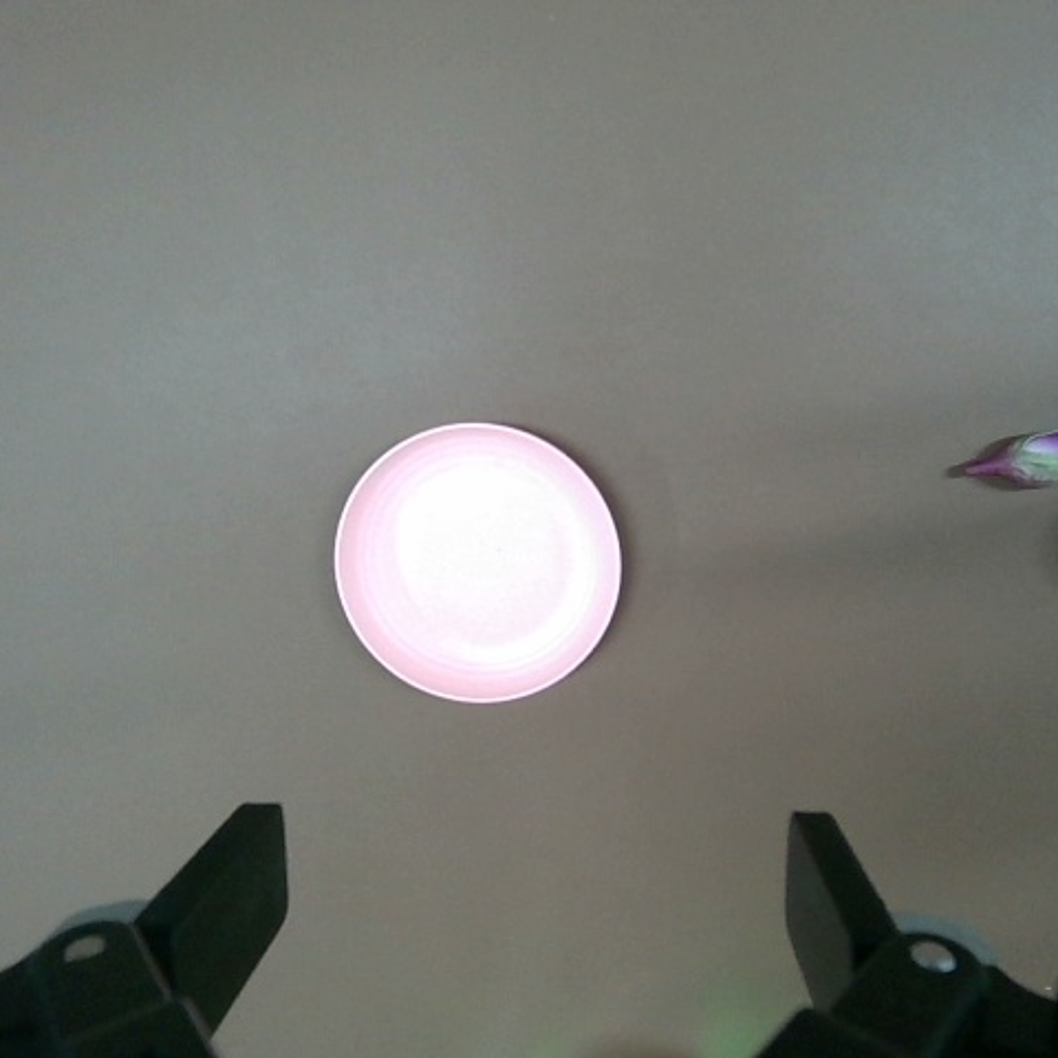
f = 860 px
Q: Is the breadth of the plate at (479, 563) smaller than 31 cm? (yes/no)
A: Yes.
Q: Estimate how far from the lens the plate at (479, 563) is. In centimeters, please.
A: 60.6 cm.
